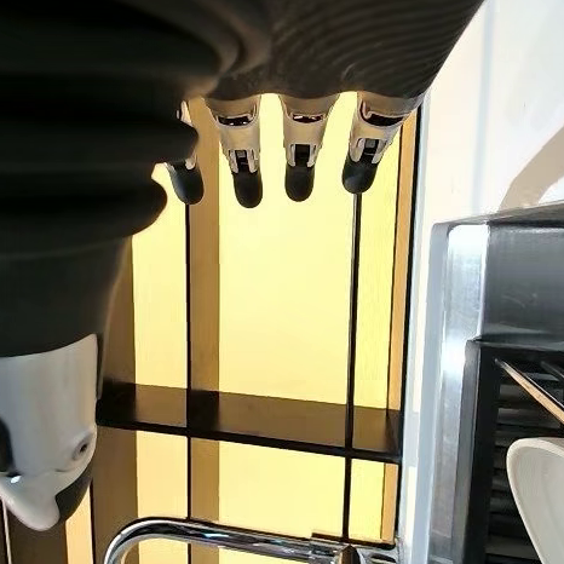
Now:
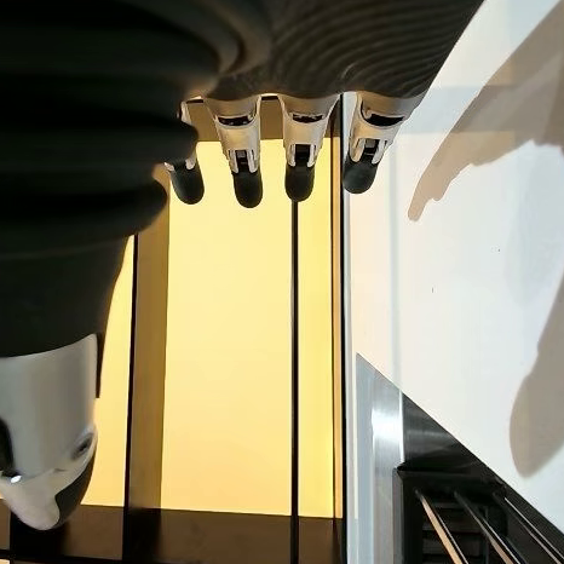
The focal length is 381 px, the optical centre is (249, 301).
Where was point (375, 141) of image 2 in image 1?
on the gripper
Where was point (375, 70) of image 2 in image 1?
on the gripper
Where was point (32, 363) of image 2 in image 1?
on the gripper
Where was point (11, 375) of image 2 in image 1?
on the gripper
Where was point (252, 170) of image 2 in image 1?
on the gripper
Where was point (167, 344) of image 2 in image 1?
[222, 236]
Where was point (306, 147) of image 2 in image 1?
on the gripper
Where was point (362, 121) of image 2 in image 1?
on the gripper
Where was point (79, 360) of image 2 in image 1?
on the gripper
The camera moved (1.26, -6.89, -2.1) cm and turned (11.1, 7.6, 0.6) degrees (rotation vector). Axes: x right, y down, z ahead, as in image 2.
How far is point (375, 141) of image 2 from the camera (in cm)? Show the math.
In image 1: it moves with the camera, so can't triangulate
Depth by eye ≈ 12.1 cm
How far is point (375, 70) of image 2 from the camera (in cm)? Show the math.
In image 1: it moves with the camera, so can't triangulate
Depth by eye ≈ 8.2 cm
